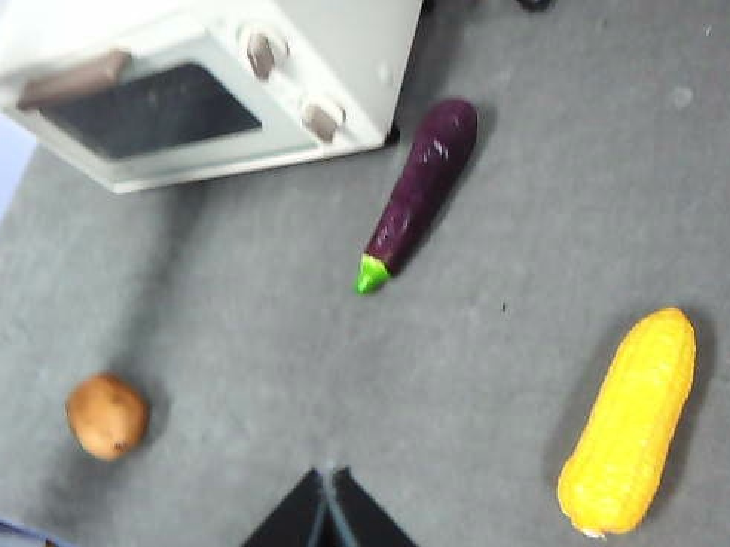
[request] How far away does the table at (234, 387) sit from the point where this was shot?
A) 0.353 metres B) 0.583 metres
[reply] B) 0.583 metres
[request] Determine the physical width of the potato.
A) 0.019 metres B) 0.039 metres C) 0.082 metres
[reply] C) 0.082 metres
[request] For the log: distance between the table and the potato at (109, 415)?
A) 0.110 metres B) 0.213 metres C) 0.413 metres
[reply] A) 0.110 metres
